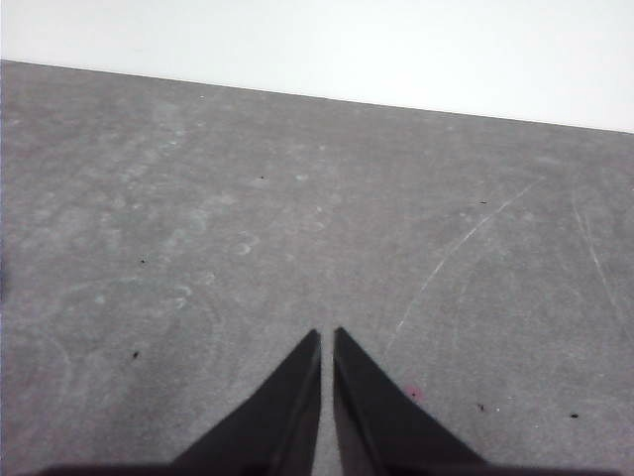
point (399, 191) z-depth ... 45.5 cm.
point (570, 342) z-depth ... 29.8 cm.
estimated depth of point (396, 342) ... 28.3 cm.
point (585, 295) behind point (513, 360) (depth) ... 6.2 cm.
